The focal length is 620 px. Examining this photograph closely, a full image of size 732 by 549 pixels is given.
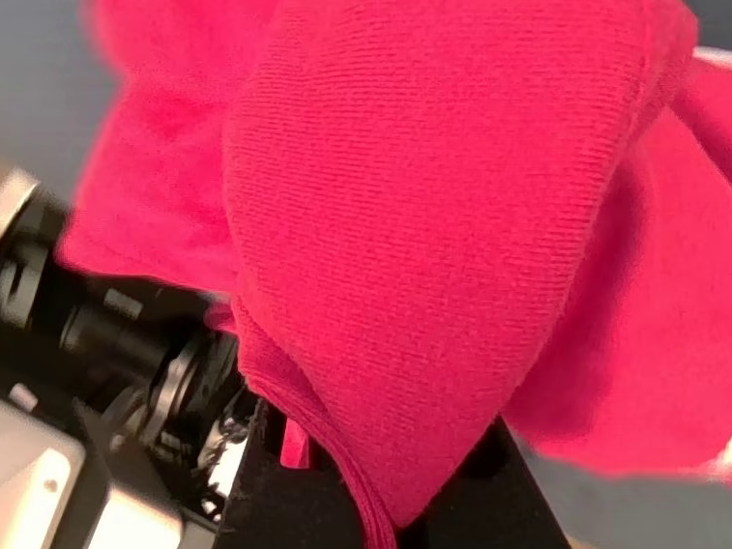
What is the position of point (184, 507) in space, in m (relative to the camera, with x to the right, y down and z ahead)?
(-0.120, 0.154, 0.391)

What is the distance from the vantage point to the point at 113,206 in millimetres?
239

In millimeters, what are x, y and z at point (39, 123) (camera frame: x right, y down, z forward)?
(-152, -71, 276)

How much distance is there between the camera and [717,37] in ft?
0.709

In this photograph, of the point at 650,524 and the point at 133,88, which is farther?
the point at 650,524

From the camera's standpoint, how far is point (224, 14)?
0.199 meters

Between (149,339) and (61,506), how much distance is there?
33.6cm

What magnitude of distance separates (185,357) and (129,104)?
21.55 inches

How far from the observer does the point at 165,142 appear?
22.3 centimetres

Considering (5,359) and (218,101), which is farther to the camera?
(5,359)

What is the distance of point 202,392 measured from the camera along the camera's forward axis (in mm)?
797

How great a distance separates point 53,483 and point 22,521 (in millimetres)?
35

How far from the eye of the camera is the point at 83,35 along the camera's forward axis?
0.825ft

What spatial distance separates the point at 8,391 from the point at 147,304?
0.265 meters

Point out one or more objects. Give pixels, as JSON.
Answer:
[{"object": "red knit", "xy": [420, 192]}]

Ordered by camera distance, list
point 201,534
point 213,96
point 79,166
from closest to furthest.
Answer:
1. point 213,96
2. point 79,166
3. point 201,534

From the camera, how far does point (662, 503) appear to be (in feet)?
0.946

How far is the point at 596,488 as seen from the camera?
294 mm
